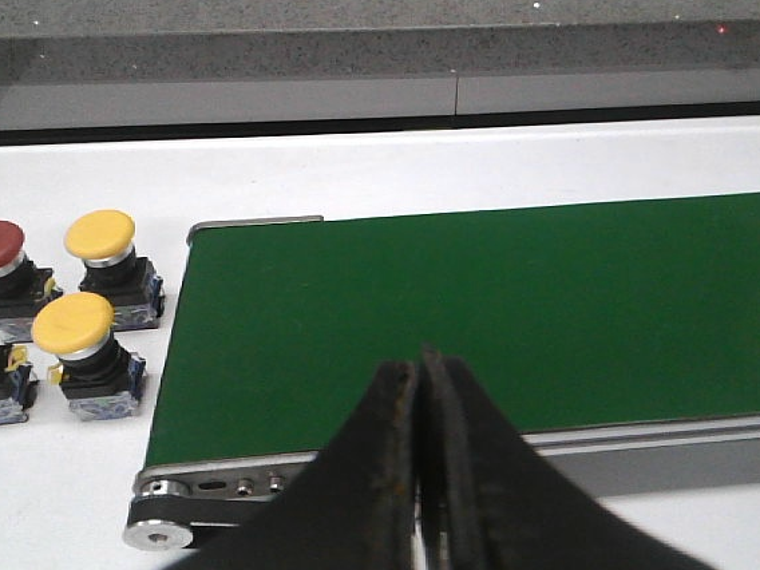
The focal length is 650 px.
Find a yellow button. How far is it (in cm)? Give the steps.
Pixel: (101, 234)
Opposite edges: (66, 234), (133, 234)
Size in pixels = 133 - 66 = 67 px
True size ≈ 3.6 cm
Distance = focal length × true size / size in pixels = 650 × 3.6 / 67 = 34.9 cm
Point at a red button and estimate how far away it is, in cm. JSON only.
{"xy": [6, 240], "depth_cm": 37.2}
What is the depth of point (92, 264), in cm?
37.5
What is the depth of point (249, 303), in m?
0.348
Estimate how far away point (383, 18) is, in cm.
52.1
